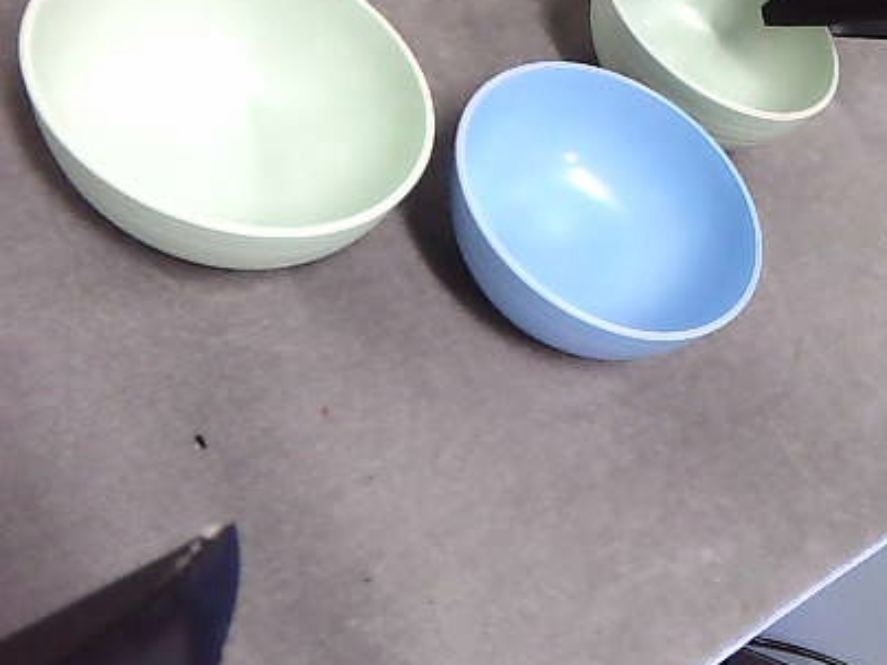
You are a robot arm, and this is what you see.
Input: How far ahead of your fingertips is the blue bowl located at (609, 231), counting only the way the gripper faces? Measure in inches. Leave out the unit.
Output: 13.1
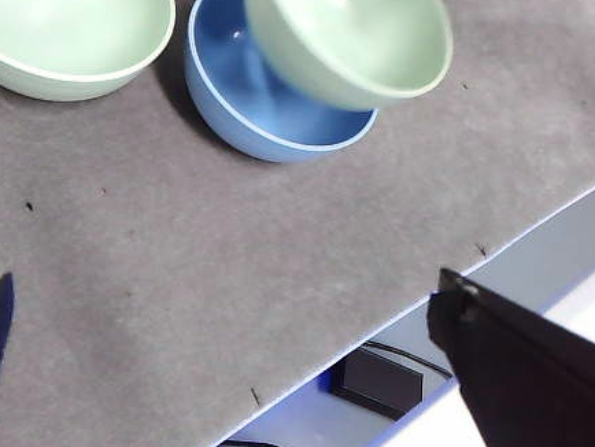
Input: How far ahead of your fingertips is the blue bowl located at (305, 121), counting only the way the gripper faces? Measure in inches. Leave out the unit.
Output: 12.0
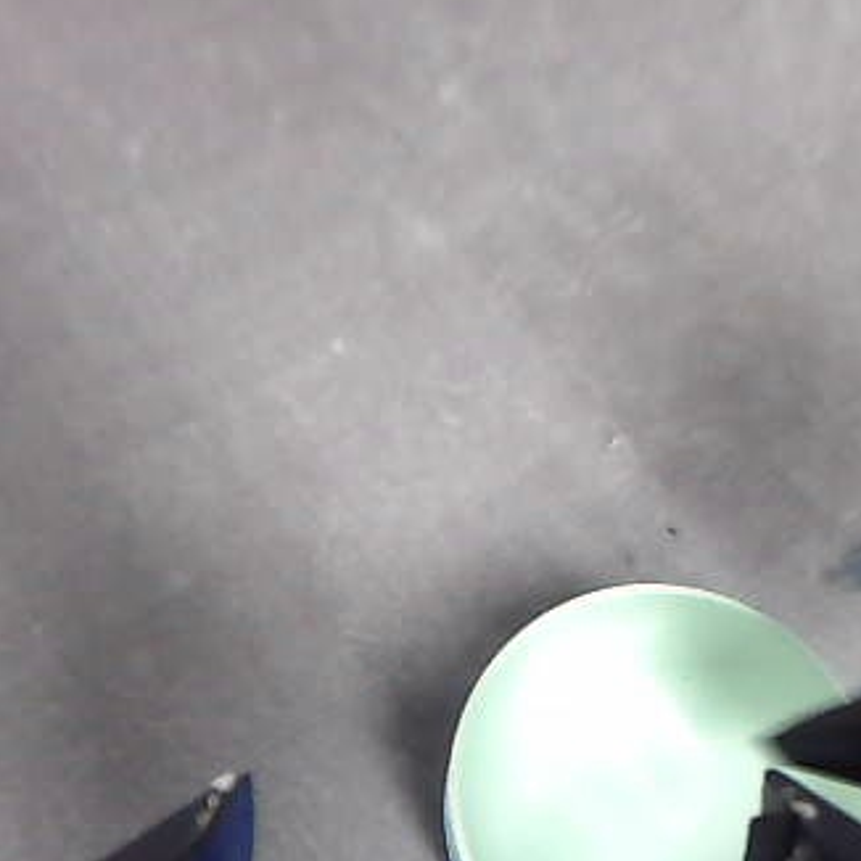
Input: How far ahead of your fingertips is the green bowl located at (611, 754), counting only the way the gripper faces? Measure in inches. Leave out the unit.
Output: 11.6
